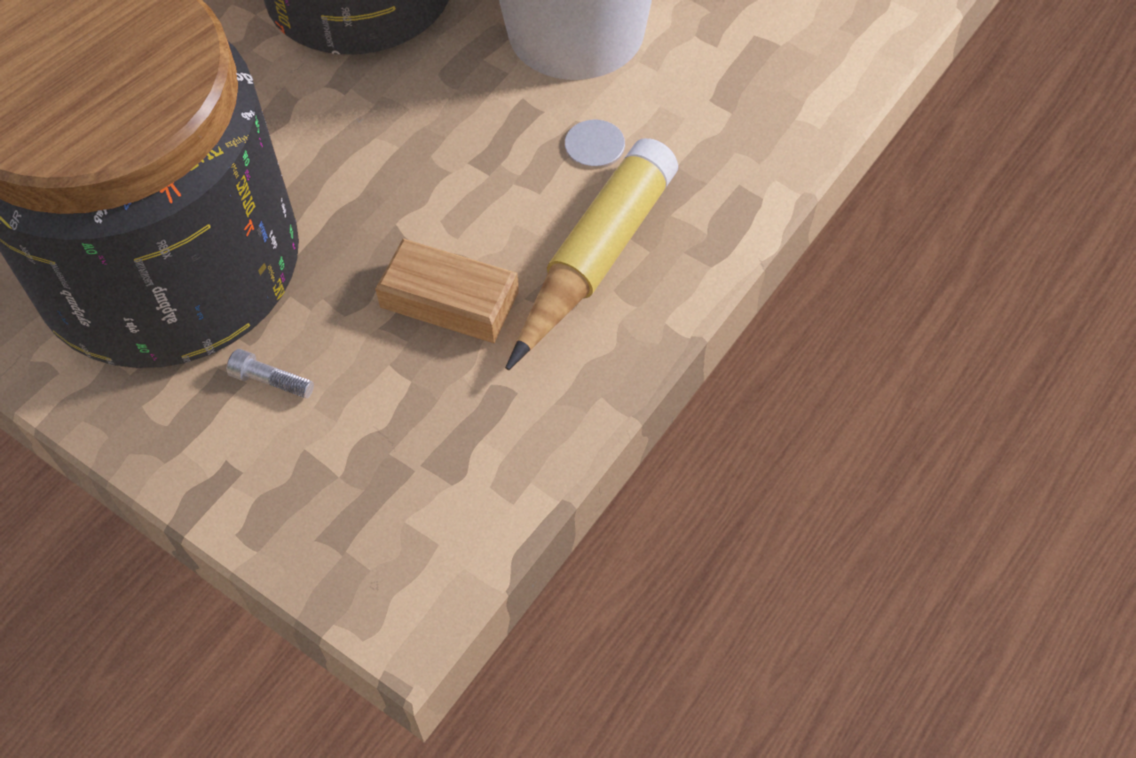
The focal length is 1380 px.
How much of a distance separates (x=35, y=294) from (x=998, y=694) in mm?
887

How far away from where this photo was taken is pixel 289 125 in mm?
496

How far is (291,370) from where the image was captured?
1.455ft

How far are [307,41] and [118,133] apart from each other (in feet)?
0.480

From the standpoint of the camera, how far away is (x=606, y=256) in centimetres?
44.8

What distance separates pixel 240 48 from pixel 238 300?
133 mm

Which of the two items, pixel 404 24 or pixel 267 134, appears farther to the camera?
pixel 404 24

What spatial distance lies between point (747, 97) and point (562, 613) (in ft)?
2.318

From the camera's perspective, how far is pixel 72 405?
439 mm

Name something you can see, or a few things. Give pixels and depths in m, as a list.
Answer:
- bolt (266, 374): 0.434 m
- block (447, 290): 0.441 m

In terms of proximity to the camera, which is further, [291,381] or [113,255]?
[291,381]

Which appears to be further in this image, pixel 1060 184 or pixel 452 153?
pixel 1060 184

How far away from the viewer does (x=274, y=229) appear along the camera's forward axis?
431mm

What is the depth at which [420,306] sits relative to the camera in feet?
1.454

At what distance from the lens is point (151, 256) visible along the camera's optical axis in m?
0.392

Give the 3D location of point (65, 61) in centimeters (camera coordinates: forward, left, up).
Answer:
(38.6, 14.0, 8.9)

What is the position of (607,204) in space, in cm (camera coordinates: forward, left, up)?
(45.4, -1.3, 5.7)

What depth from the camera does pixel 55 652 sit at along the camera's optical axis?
112.8 cm
